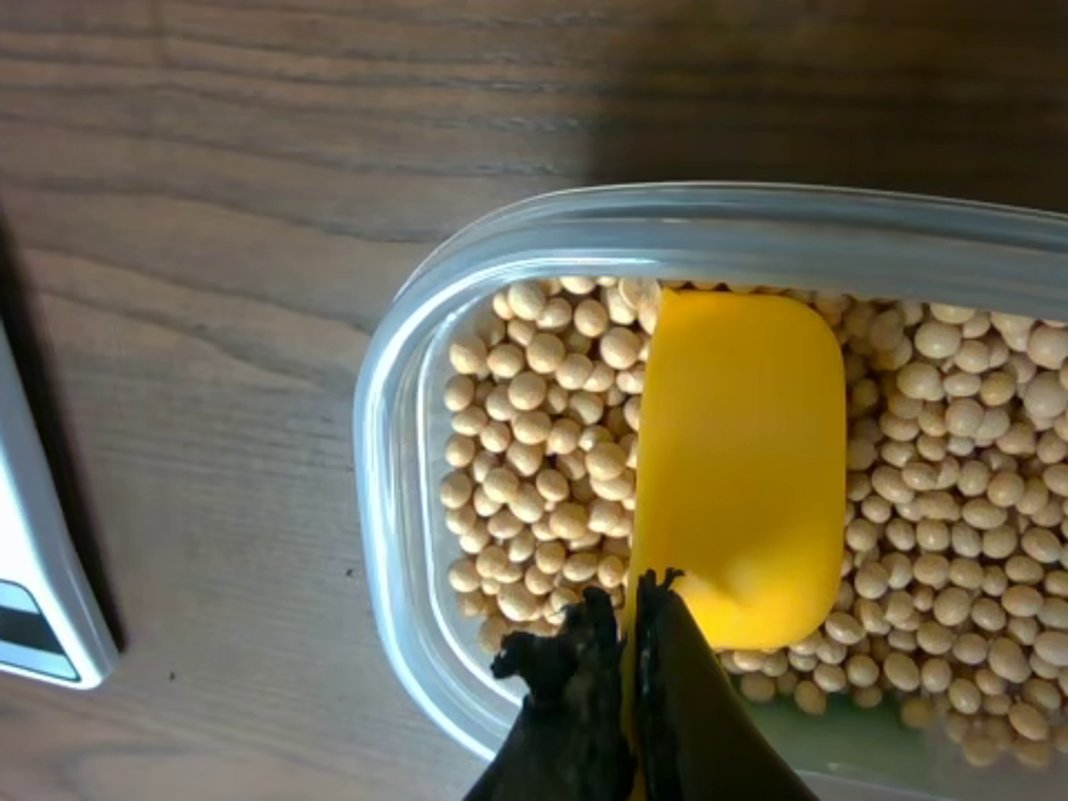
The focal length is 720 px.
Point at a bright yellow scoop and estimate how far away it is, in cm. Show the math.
Pixel: (739, 497)
Edge pixels: (639, 464), (844, 478)
Size in pixels = √((844 − 639)² + (478 − 464)²) = 205 px
Real size ≈ 3.4 cm
Distance from the camera = focal length × real size ÷ size in pixels = 720 × 3.4 ÷ 205 = 11.9 cm
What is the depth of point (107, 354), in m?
0.215
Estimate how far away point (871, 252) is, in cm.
9.4
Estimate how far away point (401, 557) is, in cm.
13.2
